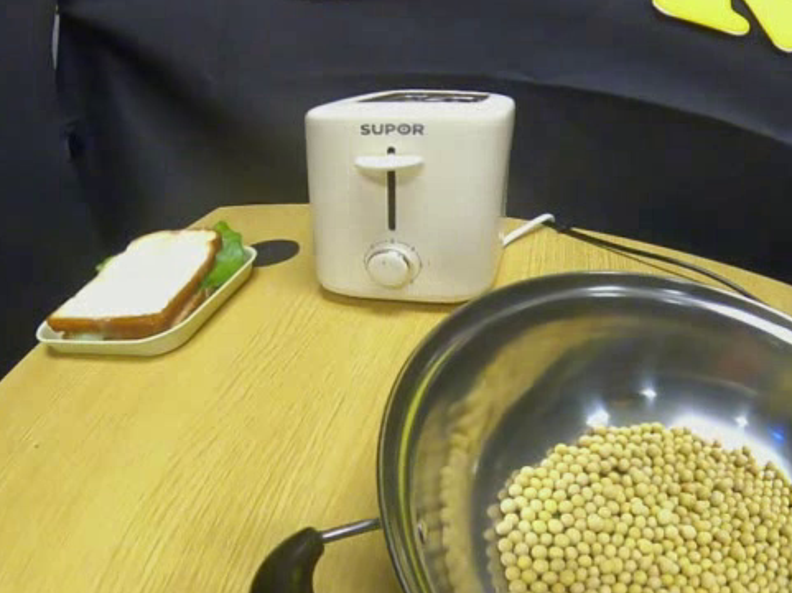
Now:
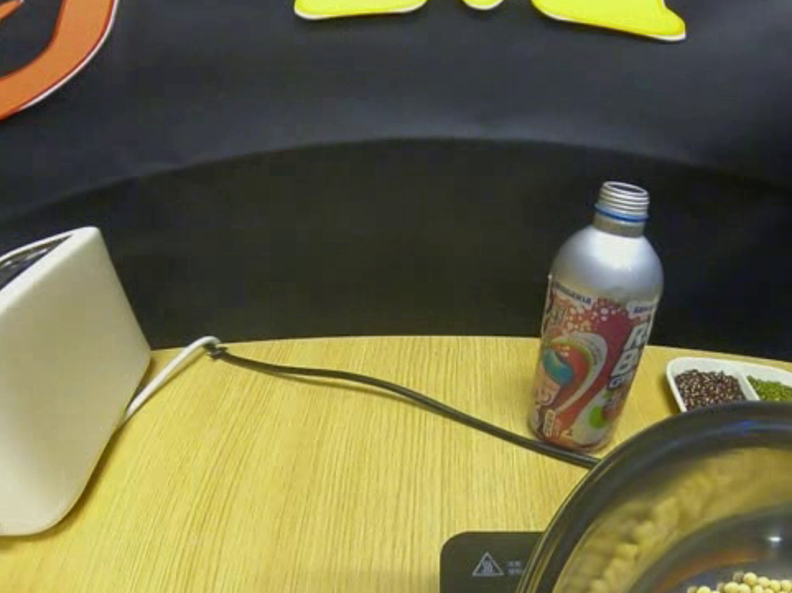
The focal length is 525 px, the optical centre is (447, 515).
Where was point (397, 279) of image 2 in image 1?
[690, 218]
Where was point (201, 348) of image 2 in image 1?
[544, 223]
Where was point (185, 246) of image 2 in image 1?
[524, 139]
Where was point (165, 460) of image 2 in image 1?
hidden
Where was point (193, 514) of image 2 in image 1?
hidden
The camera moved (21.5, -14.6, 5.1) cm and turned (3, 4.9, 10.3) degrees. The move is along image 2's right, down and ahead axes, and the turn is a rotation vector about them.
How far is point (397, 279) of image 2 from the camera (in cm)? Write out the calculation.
In image 1: (690, 218)
Lens distortion: too large to triangulate
Depth by eye ~ 45.8 cm
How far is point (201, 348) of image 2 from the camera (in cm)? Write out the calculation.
In image 1: (544, 223)
Lens distortion: too large to triangulate
Depth by eye ~ 41.4 cm
